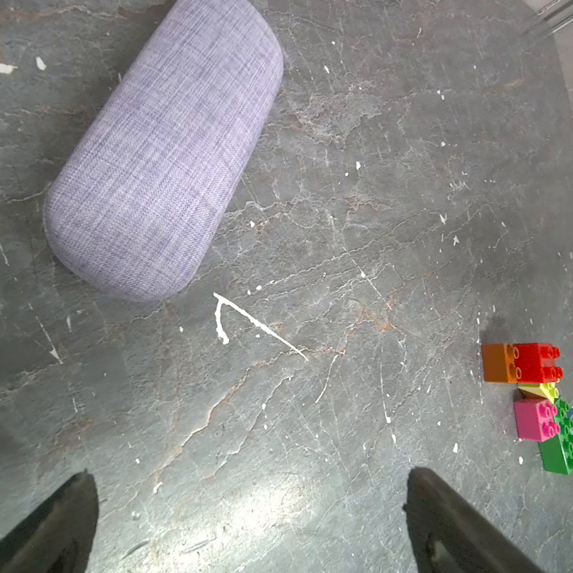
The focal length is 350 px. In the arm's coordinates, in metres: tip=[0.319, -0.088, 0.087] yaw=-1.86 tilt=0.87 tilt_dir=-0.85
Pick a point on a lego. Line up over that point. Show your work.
Lego: at (535, 412)
Spot straight below the gripper: (164, 452)
Gap right in the picture ≈ 0.346 m
Gap up in the picture ≈ 0.002 m
Picture right, in the arm's axes = (cos(yaw), sin(yaw)) = (cos(-1.86), sin(-1.86)) = (-0.285, -0.958)
Picture up, in the arm's axes = (-sin(yaw), cos(yaw)) = (0.958, -0.285)
Move = gap right × picture right + gap up × picture up = 0.346 × (-0.285, -0.958) + 0.002 × (0.958, -0.285) = (-0.097, -0.332) m
New position = tip + move = (0.319, -0.088) + (-0.097, -0.332) = (0.222, -0.420) m
Distance to move = √((-0.097)² + (-0.332)²) = 0.346 m
Lined up before the move (within 0.02 m)? 0.346 ≥ 0.02, so no
